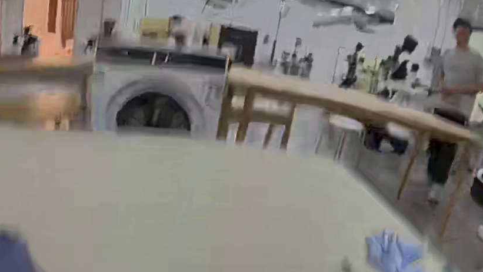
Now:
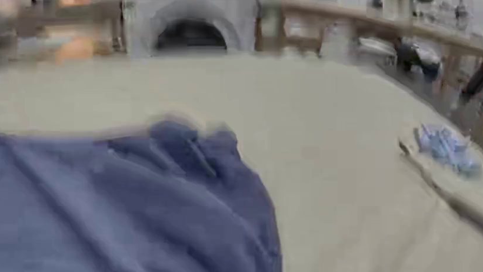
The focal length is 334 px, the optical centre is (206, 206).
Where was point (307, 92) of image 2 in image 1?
[258, 191]
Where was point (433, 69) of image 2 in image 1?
[402, 145]
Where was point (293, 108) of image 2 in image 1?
[238, 213]
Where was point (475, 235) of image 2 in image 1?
out of view
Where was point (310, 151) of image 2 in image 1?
out of view
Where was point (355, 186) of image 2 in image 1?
out of view
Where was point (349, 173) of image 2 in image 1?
out of view
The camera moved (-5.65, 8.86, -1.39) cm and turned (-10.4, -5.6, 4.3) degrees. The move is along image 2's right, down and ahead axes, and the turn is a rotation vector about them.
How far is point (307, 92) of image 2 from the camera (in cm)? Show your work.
Match in image 1: (258, 191)
Lens distortion: too large to triangulate
Depth by eye ≈ 75.0 cm
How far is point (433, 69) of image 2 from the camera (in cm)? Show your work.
Match in image 1: (402, 145)
Lens distortion: too large to triangulate
Depth by eye ≈ 331.2 cm
